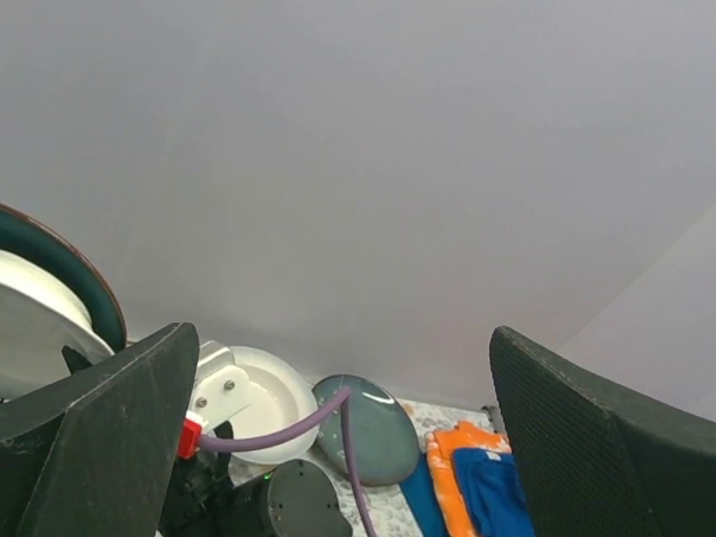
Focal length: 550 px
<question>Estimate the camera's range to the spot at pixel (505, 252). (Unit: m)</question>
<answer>0.895 m</answer>
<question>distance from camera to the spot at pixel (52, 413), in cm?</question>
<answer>8.3 cm</answer>
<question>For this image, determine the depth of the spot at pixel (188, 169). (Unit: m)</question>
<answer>0.695 m</answer>
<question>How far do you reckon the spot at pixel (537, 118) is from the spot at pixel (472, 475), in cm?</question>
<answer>55.9 cm</answer>
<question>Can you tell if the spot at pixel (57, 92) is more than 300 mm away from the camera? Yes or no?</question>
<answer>yes</answer>
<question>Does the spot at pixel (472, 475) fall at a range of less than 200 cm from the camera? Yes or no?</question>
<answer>yes</answer>
